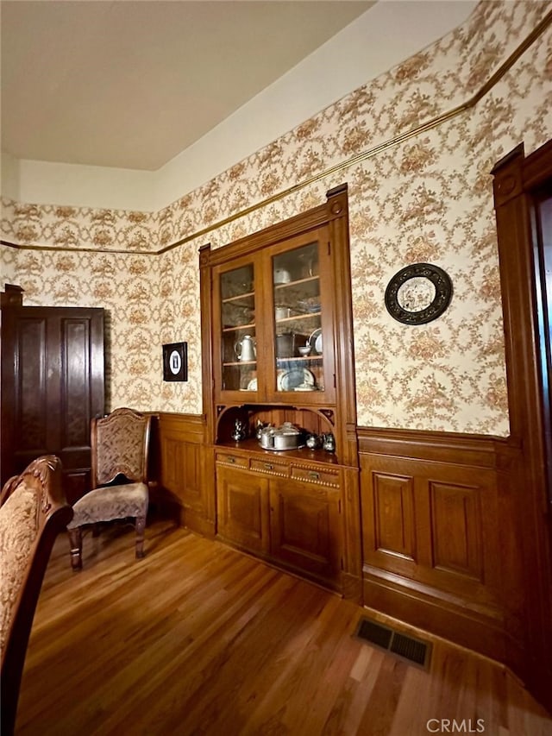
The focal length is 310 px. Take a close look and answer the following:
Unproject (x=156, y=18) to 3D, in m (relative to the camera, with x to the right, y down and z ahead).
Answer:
(-0.72, -2.10, 1.87)

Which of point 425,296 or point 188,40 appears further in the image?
point 188,40

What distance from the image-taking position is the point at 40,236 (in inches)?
118

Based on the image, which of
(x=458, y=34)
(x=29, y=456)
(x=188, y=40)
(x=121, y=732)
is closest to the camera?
(x=121, y=732)

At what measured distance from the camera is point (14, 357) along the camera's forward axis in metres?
2.80

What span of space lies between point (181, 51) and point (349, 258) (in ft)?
5.90

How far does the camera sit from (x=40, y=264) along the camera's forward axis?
9.82ft

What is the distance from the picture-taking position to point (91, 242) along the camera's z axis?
122 inches

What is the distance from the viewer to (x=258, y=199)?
2385 millimetres

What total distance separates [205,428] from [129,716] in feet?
5.46

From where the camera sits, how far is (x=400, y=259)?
172 cm

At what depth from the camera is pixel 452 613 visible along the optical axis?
1552mm

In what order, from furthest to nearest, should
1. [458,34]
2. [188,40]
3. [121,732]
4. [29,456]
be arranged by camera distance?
[29,456], [188,40], [458,34], [121,732]

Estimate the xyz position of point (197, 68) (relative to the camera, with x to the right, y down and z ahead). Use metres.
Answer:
(-0.55, -2.09, 2.18)

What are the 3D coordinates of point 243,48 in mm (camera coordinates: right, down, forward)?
(-212, -2094, 2047)

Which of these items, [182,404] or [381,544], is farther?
[182,404]

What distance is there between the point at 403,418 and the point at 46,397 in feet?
10.0

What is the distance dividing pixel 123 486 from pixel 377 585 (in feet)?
6.77

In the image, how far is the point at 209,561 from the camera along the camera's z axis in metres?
2.30

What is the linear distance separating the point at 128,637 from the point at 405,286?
2.37 meters

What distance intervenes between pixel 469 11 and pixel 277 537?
10.4 feet

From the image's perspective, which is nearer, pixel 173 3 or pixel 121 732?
pixel 121 732

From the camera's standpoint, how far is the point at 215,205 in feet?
8.83
